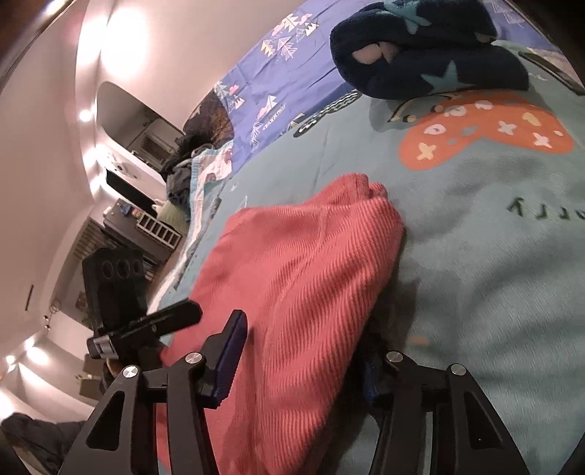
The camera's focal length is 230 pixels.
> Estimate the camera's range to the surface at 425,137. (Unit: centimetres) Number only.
12.9
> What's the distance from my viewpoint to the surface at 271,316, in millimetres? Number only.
115
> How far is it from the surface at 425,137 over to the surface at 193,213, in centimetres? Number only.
123.7
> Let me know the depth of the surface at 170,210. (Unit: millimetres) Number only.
1234
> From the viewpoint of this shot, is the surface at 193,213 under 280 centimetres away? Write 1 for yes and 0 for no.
1
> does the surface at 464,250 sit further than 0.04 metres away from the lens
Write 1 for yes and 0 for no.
1
